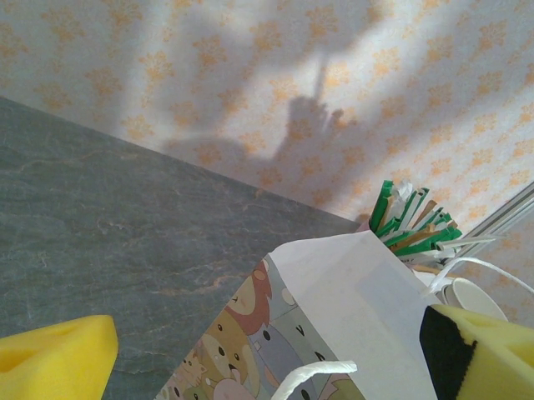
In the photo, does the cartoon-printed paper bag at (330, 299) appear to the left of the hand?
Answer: no
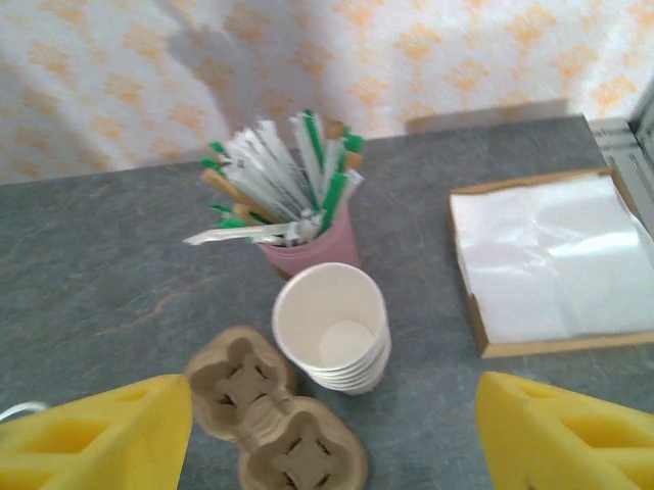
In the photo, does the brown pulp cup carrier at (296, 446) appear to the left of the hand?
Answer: yes
